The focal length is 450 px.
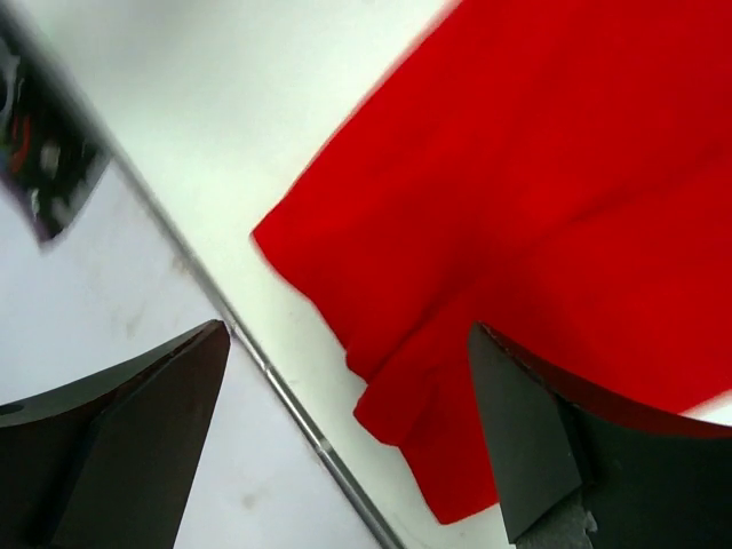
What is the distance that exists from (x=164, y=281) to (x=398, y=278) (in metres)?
0.182

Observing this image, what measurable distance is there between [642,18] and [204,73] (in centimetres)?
24.5

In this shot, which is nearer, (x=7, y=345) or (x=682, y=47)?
(x=682, y=47)

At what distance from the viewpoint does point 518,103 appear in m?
0.212

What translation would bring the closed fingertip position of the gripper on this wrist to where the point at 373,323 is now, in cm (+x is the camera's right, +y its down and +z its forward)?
(1.0, 0.7, 10.5)

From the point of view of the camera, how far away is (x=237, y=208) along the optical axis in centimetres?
29.4

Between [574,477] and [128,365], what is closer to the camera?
[574,477]

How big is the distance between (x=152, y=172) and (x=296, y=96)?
0.422 ft

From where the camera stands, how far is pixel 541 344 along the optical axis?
228mm

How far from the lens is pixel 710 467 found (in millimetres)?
48

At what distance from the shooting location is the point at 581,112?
0.202 metres

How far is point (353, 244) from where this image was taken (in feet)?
0.855

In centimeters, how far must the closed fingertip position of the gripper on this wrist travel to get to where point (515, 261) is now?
11.5

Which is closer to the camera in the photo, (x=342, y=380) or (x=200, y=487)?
(x=342, y=380)

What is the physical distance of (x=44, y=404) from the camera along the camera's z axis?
0.077 meters

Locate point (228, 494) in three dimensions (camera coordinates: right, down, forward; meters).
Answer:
(-0.105, 0.162, 0.337)

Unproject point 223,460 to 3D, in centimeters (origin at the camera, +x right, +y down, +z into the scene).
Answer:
(-10.7, 13.4, 33.3)

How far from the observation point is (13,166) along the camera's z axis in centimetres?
36.5

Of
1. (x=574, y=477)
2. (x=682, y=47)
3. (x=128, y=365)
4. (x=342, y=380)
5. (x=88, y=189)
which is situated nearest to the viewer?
(x=574, y=477)

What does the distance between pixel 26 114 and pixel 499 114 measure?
1.178 feet

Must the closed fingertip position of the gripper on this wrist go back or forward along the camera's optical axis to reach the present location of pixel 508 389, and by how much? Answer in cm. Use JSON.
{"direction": "back", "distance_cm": 3.9}

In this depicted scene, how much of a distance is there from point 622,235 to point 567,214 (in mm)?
26

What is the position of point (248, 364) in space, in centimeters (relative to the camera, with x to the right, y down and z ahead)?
(-8.1, 5.7, 30.8)

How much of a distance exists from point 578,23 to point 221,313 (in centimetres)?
26.4

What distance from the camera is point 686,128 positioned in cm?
18.9

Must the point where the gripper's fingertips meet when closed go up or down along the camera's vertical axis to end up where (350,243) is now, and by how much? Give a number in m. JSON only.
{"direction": "up", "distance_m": 0.039}

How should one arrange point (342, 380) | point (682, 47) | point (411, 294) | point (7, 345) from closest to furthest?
point (682, 47)
point (411, 294)
point (342, 380)
point (7, 345)
